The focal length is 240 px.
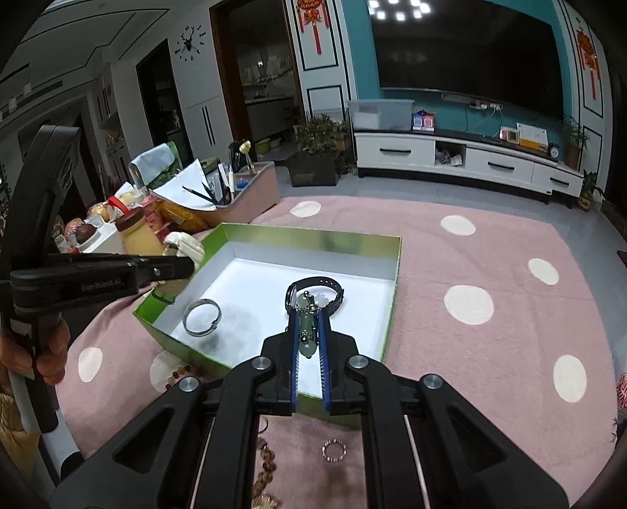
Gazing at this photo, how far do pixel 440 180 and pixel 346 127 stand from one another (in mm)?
877

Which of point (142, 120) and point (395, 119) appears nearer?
point (395, 119)

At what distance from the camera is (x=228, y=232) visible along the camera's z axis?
379 millimetres

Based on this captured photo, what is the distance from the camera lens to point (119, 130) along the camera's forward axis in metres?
2.45

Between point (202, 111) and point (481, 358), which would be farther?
point (202, 111)

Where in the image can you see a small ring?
(334, 450)

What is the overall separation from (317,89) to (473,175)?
148.1 cm

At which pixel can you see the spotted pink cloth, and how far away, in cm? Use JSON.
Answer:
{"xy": [490, 274], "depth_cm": 29.1}

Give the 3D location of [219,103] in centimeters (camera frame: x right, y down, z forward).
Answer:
(-101.6, -169.1, 218.8)

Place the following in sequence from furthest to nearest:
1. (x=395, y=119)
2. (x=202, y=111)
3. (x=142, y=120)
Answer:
(x=142, y=120) > (x=202, y=111) > (x=395, y=119)

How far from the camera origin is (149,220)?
422 mm

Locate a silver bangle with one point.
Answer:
(202, 317)

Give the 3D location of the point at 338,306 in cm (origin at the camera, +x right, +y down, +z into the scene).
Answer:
(3.4, 6.3, 28.9)

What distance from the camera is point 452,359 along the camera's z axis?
0.692 ft

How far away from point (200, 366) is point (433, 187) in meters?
1.82

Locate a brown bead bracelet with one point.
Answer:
(267, 462)

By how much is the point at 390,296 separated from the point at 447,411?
25.8cm

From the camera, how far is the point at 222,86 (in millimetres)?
2039

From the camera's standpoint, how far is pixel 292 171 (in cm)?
183.2

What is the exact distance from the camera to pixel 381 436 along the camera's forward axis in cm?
4.3

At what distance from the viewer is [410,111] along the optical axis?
1.38m
